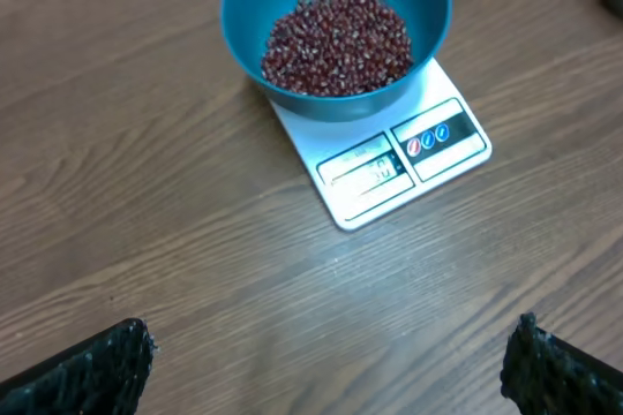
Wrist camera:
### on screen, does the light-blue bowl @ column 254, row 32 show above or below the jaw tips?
above

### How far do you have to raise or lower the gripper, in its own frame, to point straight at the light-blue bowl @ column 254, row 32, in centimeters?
up by 6.7 cm

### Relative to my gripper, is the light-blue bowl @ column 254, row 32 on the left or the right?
left

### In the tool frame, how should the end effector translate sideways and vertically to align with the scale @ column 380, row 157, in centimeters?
right by 4.0 cm and down by 3.0 cm

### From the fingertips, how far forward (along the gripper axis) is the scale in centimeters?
23.8 cm

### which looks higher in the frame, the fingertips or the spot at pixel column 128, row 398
the fingertips

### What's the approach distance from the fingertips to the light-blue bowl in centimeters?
27.7 cm

